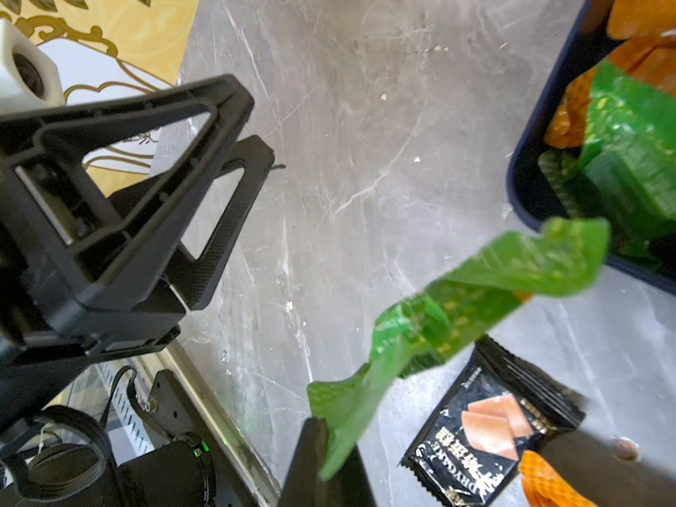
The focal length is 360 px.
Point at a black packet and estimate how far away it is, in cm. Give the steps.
Position in the image: (462, 459)
Endpoints: (425, 488), (540, 370)
Span in pixels = sqrt((540 - 425)^2 + (488 - 370)^2) = 165 px
True span ≈ 8.3 cm
Depth = focal length * true span / span in pixels = 360 * 8.3 / 165 = 18.1 cm
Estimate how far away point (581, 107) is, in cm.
15.2
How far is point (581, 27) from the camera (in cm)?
14.8
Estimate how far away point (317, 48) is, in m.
0.28
